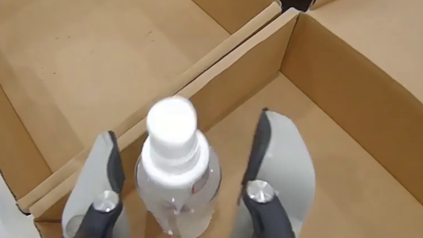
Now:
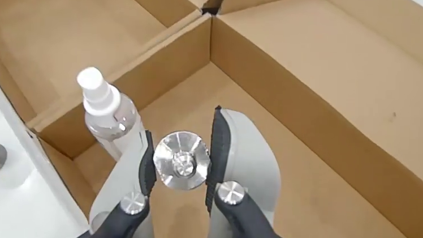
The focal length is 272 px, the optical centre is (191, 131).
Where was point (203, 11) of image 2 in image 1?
[284, 4]
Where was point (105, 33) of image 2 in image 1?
[127, 28]
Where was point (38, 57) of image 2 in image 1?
[39, 66]
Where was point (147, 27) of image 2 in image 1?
[185, 19]
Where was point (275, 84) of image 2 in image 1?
[396, 127]
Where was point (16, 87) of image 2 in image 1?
[10, 115]
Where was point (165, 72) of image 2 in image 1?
[221, 100]
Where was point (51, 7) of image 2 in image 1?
out of view
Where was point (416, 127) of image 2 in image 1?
out of view
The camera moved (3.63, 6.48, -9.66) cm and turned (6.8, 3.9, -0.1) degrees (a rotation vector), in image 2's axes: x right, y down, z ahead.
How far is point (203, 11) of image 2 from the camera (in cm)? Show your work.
Match in image 1: (284, 4)
Lens distortion: small
Corrected for the turn = (284, 4) rotated by (-6.8, -3.9, 0.1) degrees = (260, 44)
Disparity in x = 260 - 203 = 57 px
Pixels from centre = 260 - 191 = 69 px
Depth = (focal length · move right - pixels from centre · move ahead) / disparity = (272 · 3.63 - 69 · (-9.66)) / 57 = (987.36 - (-666.54)) / 57 = 1653.9 / 57 = 29.0 cm
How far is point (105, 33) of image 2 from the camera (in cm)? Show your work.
Match in image 1: (127, 28)
Lens distortion: small
Corrected for the turn = (127, 28) rotated by (-6.8, -3.9, 0.1) degrees = (110, 62)
Disparity in y = 62 - 33 = 29 px
Pixels from centre = 62 - 131 = -69 px
Depth = (focal length · move down - pixels from centre · move ahead) / disparity = (272 · 6.48 - (-69) · (-9.66)) / 29 = (1762.56 - 666.54) / 29 = 1096.02 / 29 = 37.8 cm
